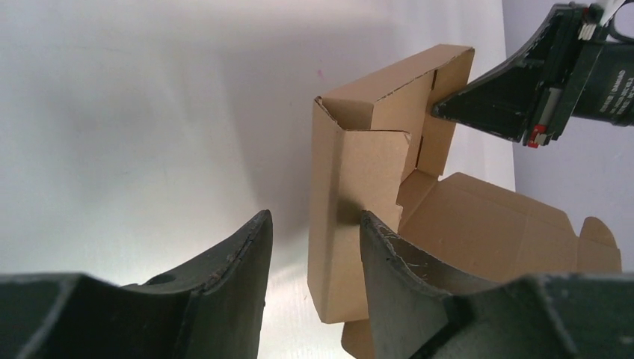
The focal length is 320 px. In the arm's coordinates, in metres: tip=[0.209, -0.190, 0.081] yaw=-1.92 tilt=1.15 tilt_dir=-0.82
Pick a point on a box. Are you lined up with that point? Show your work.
Box: pixel (494, 232)
Where the gripper would land if it went straight down: (230, 215)
Offset right in the image ≈ 0.201 m
Offset up in the image ≈ -0.018 m
Image right, in the arm's axes = (cos(yaw), sin(yaw)) = (cos(-1.92), sin(-1.92)) = (-0.342, -0.940)
Image up, in the arm's axes = (-sin(yaw), cos(yaw)) = (0.940, -0.342)
Move = offset right × image right + offset up × image up = 0.201 × (-0.342, -0.940) + (-0.018) × (0.940, -0.342) = (-0.086, -0.183) m
Goal = tip + move = (0.209, -0.190) + (-0.086, -0.183) = (0.123, -0.373) m
Distance to move = √((-0.086)² + (-0.183)²) = 0.202 m
Lined up (within 0.02 m)? 0.202 ≥ 0.02, so no
